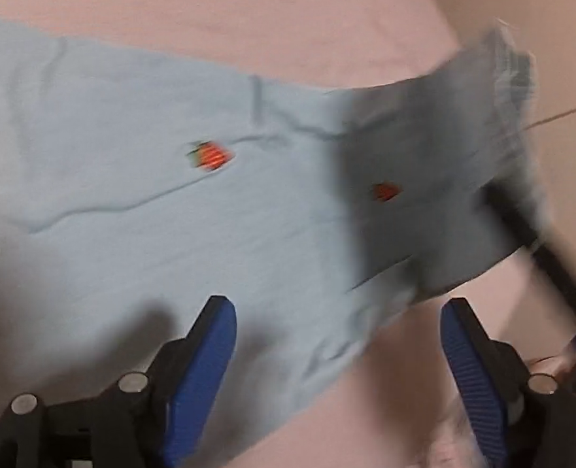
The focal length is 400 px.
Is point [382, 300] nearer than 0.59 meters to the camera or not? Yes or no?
Yes.
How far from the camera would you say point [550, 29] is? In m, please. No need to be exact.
Point [550, 29] sits about 0.72 meters away.
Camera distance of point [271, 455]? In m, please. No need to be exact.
Point [271, 455] sits about 0.16 meters away.
